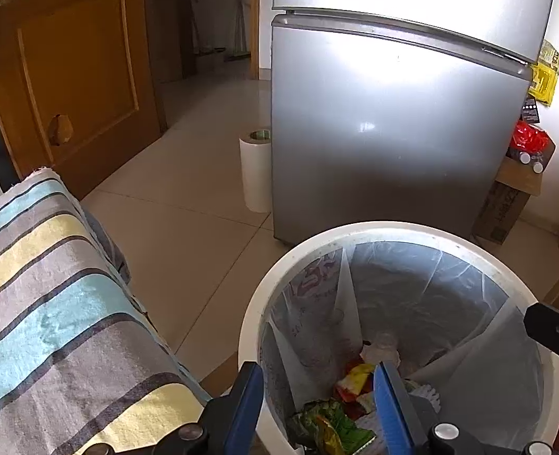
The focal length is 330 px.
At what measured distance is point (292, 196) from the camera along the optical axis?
0.785 m

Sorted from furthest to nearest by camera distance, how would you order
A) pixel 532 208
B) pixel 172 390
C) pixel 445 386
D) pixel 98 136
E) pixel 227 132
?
pixel 227 132 → pixel 98 136 → pixel 532 208 → pixel 445 386 → pixel 172 390

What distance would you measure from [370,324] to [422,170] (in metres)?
0.379

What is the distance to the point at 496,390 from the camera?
8.28 inches

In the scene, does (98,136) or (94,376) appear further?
(98,136)

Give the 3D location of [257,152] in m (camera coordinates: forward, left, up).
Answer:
(0.917, 0.067, 0.217)

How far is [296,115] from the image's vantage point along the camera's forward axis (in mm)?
644

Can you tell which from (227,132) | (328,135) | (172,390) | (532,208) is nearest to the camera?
(172,390)

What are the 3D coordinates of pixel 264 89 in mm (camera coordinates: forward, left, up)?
(2184, 126, 994)

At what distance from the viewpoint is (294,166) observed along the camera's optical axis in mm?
727

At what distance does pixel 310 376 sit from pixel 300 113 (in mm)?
515

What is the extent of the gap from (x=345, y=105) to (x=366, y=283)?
0.402 m

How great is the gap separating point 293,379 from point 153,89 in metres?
1.575

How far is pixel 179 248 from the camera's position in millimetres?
951

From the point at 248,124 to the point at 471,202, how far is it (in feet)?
4.280

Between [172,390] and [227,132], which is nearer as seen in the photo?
[172,390]

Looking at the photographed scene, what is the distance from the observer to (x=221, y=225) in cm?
102.3

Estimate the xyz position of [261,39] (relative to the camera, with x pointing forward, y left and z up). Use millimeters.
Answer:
(2202, 178, 1454)

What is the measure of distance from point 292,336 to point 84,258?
0.582 ft

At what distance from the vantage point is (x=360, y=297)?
1.026 feet

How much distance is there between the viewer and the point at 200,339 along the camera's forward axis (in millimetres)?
714

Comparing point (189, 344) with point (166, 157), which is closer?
point (189, 344)

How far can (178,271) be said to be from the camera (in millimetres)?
884
